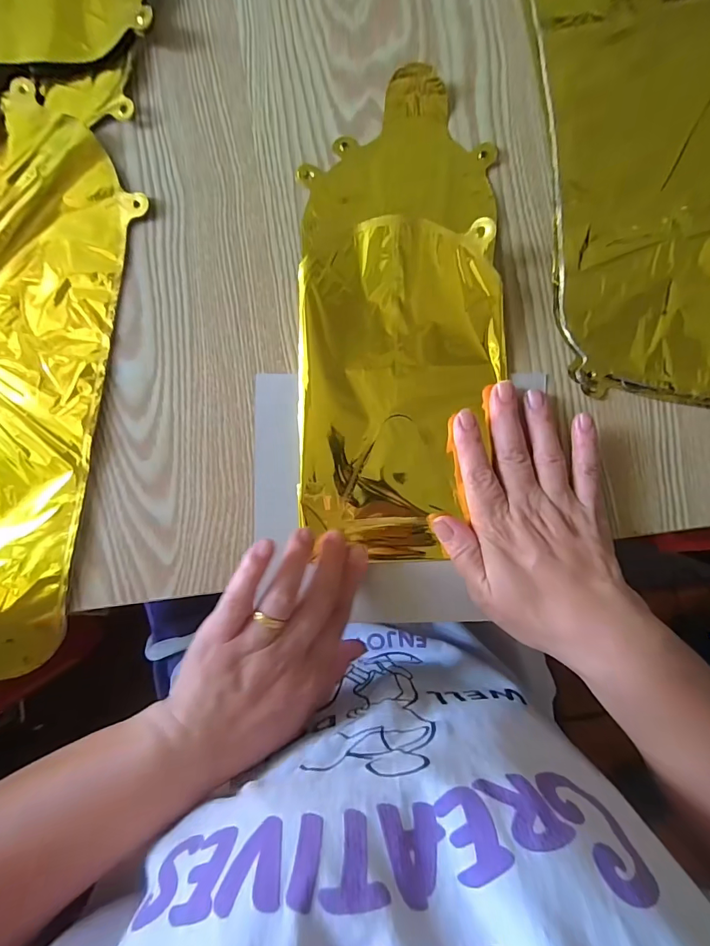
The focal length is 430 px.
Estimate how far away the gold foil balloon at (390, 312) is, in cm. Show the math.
Edges: (406, 63), (406, 560)
Real span ≈ 32.3 cm
Span in pixels = 560 - 63 = 497 px
Depth = focal length * real span / span in pixels = 430 * 32.3 / 497 = 27.9 cm
